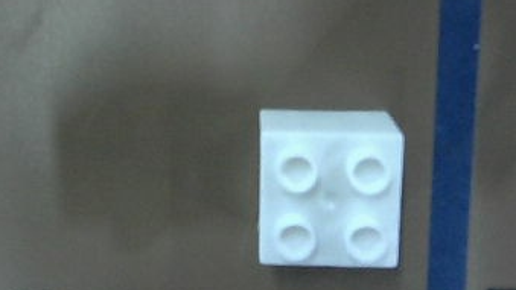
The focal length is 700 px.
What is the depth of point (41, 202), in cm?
17.6
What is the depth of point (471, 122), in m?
0.17
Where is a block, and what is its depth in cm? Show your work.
Position in the image: (329, 164)
Edge pixels: (329, 266), (332, 111)
Size in the image = sqrt((332 - 329)^2 + (266 - 111)^2) = 155 px
Actual size: about 3.5 cm
Depth = focal length * actual size / size in the image = 700 * 3.5 / 155 = 15.8 cm
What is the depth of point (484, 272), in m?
0.17
